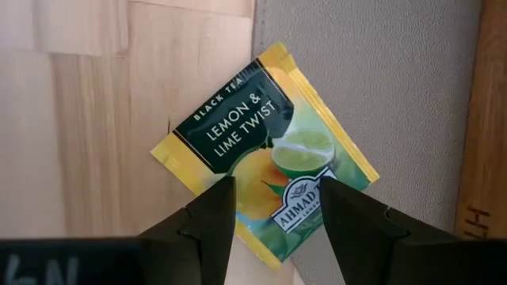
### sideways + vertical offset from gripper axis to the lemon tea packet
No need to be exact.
I'd say 7 mm to the left and 25 mm up.

